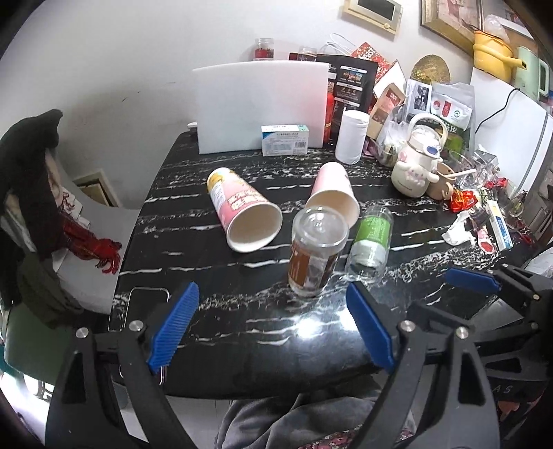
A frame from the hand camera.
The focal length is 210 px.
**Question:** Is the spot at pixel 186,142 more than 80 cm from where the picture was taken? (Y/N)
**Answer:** N

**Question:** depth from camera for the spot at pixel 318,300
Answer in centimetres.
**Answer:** Around 28.0 cm

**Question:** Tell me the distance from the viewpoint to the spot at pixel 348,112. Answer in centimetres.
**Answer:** Around 45.8 cm

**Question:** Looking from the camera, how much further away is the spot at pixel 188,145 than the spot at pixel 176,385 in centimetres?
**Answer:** Around 42.0 cm

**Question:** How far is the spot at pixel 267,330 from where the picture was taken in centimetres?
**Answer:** Around 25.1 cm

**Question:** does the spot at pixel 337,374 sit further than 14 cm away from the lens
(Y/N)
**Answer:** Y

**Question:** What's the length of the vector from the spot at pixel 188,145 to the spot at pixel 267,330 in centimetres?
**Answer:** Around 58.5 cm

